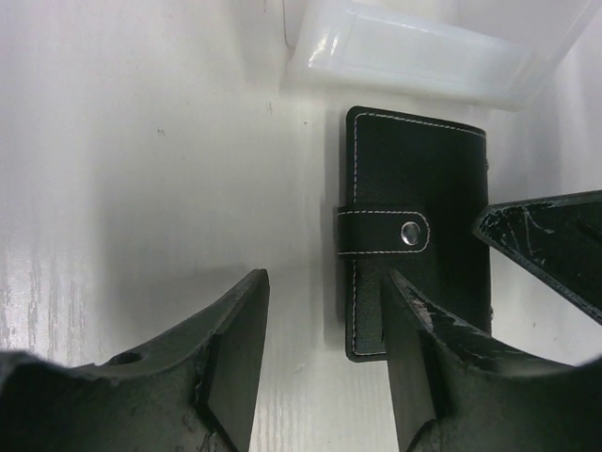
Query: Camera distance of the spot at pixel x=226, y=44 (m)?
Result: about 0.162 m
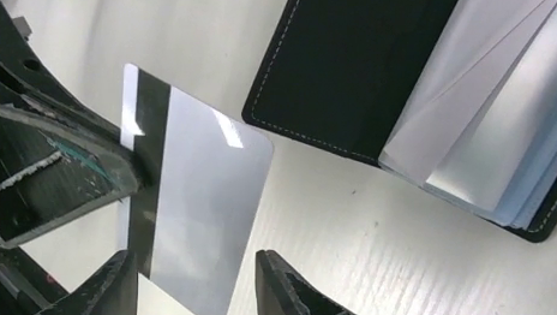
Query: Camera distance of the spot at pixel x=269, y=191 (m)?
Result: about 0.313 m
